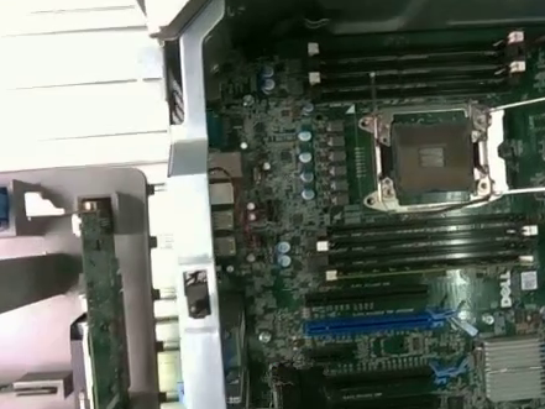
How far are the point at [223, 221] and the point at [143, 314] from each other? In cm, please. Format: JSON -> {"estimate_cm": 9.8}
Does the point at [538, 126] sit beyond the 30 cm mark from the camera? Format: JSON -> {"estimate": true}
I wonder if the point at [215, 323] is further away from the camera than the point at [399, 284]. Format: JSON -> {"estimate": false}
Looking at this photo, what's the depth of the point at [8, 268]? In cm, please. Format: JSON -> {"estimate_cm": 27.1}
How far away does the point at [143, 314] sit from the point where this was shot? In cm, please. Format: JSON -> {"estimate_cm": 35.9}
